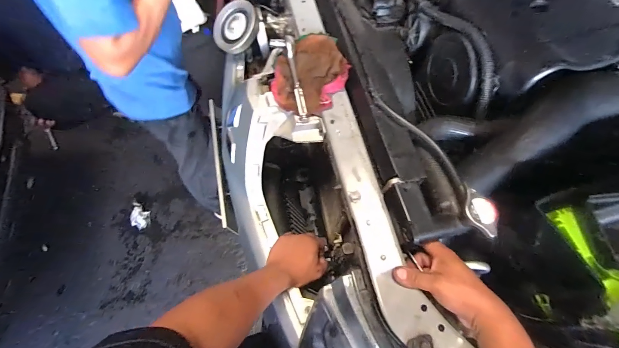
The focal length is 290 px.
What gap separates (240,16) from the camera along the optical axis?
756 millimetres

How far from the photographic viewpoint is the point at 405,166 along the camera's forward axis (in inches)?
17.47

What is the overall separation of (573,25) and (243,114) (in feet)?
1.950

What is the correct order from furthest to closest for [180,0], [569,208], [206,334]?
1. [180,0]
2. [569,208]
3. [206,334]

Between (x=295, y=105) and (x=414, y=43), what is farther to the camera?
(x=414, y=43)

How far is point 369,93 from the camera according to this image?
0.490 meters

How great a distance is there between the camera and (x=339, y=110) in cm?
51.8

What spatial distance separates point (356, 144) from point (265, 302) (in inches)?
11.56

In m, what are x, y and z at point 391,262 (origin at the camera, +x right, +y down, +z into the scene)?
(0.118, 0.127, 0.411)

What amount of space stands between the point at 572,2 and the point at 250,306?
2.348 ft

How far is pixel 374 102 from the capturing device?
0.480 m

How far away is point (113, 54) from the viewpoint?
559mm

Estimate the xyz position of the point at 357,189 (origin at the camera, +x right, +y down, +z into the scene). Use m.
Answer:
(0.077, 0.025, 0.458)

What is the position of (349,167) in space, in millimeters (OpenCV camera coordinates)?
(66, -10, 473)

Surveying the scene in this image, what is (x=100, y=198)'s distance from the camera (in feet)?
5.294

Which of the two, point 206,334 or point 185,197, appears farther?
point 185,197

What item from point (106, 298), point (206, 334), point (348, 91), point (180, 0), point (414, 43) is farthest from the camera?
point (180, 0)

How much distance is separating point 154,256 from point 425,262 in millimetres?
1434

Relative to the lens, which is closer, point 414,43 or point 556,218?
point 556,218

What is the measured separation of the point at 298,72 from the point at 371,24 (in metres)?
0.172

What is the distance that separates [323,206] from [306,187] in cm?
11.0

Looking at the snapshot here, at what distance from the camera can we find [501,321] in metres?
0.328

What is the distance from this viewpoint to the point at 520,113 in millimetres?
470
